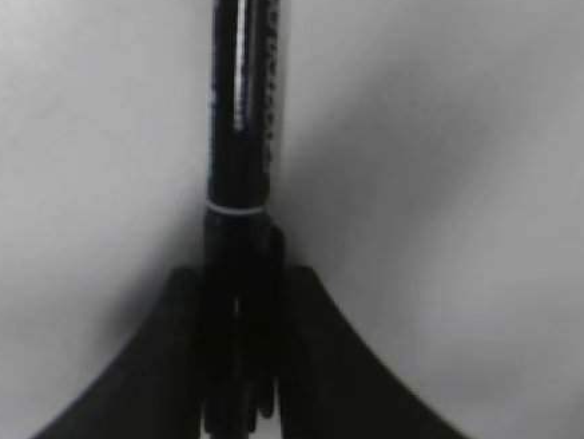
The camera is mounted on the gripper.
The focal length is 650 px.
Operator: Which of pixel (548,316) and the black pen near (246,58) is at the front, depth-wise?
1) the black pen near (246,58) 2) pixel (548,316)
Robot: 1) the black pen near (246,58)
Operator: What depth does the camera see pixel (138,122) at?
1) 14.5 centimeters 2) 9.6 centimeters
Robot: 2) 9.6 centimeters
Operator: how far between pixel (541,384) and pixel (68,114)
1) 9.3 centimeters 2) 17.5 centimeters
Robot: 1) 9.3 centimeters
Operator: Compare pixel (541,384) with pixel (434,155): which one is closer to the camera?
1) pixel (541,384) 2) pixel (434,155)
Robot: 2) pixel (434,155)
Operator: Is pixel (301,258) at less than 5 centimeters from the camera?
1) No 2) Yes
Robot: 1) No
